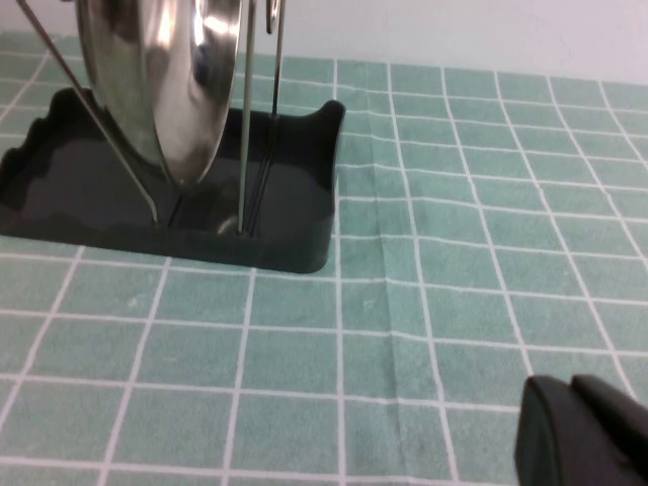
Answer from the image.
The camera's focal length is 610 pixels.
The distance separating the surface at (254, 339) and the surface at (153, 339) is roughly 49 mm.
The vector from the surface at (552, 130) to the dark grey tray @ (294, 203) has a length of 232 mm.
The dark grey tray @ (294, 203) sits 395 mm from the camera.
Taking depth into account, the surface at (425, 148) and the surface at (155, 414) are 281 mm apart.
